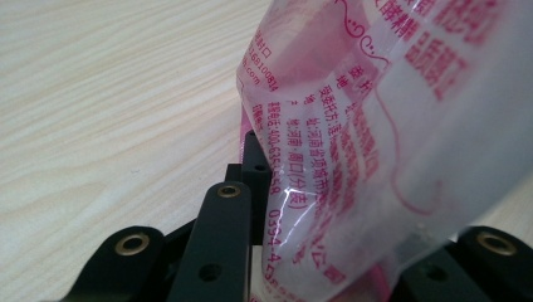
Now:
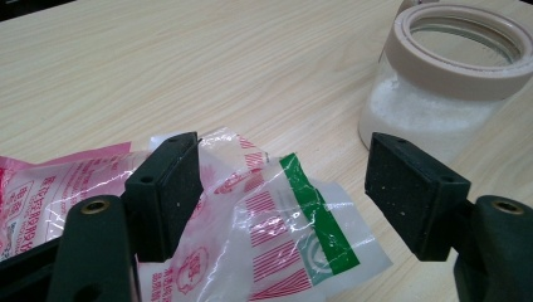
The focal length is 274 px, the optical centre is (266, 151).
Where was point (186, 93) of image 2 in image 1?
[152, 65]
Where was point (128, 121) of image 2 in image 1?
[61, 102]
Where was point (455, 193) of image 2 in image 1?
on the gripper
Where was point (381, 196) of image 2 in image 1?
on the gripper
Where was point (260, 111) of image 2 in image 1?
hidden
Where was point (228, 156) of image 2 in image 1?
moved
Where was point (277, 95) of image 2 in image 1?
hidden
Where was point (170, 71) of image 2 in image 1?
[128, 33]
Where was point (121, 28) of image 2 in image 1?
out of view
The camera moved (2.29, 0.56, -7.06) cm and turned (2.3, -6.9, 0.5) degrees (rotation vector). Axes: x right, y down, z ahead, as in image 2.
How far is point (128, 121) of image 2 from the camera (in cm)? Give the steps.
Match in image 1: (61, 102)
Lens distortion: small
Without the rotation = (61, 102) rotated by (-2.3, 6.9, -0.5) degrees = (109, 118)
Parallax in x = 109 - 128 = -19 px
Pixels from centre = 109 - 266 = -157 px
Depth = (focal length * move right - pixels from centre * move ahead) / parallax = (274 * 2.29 - (-157) * (-7.06)) / (-19) = (627.46 - 1108.42) / (-19) = -480.96 / (-19) = 25.3 cm
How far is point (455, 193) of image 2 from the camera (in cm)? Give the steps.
Match in image 1: it moves with the camera, so can't triangulate
Estimated depth: about 7.0 cm
